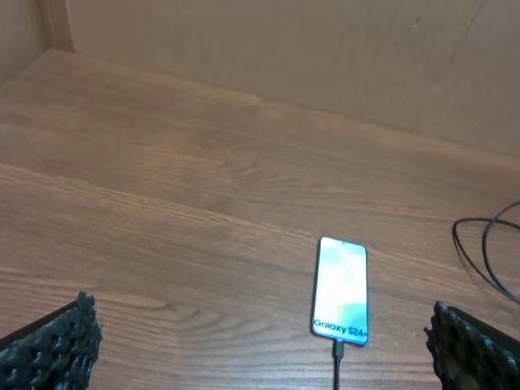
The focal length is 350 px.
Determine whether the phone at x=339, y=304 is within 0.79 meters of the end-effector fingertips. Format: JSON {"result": true}
